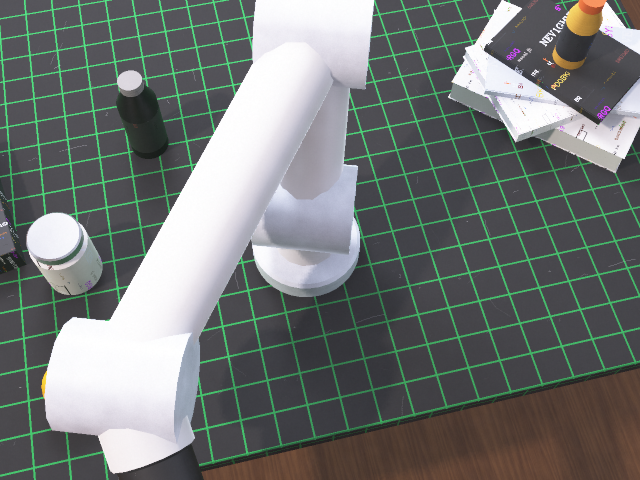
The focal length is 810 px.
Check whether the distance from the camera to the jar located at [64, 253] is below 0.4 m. no
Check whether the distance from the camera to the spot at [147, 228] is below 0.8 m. no
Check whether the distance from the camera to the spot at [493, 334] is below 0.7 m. no
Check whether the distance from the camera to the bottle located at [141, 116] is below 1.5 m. yes
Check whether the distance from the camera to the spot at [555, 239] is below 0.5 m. no
